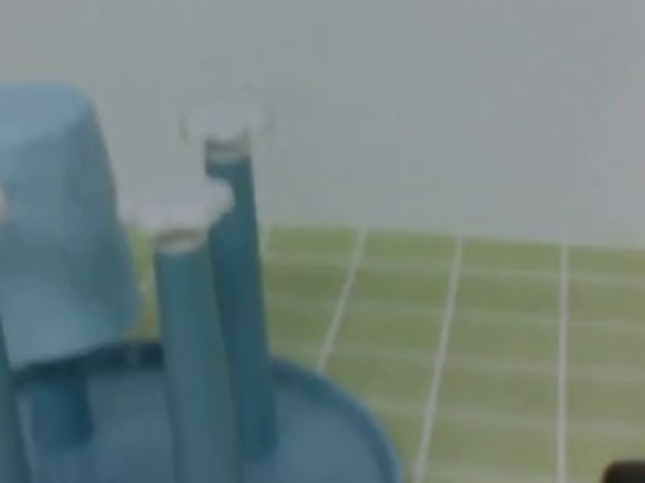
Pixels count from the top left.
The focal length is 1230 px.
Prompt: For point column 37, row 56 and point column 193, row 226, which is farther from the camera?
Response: point column 37, row 56

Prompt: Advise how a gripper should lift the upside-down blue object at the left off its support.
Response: Grip it gently by its sides and lift it straight up until it clears the post beneath it, without knocking the neighbouring posts.

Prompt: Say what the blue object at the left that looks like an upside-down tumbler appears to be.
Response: It appears to be a blue cup turned upside down.

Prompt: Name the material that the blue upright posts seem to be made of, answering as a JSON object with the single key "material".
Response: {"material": "plastic"}

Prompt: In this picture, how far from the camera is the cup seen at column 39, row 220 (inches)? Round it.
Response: approx. 17 in

